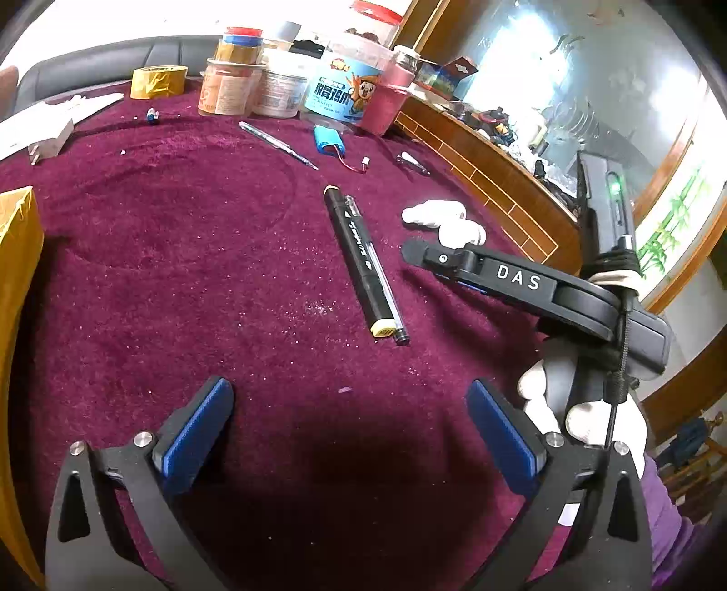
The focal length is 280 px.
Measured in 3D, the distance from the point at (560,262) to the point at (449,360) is 82.9 cm.
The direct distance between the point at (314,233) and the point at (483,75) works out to 137.0 cm.
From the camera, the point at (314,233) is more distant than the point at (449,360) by 2.6 cm.
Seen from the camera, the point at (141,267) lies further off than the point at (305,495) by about 3.2 cm.
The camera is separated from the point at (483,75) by 88.0 cm.
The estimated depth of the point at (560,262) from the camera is 71.1 cm.
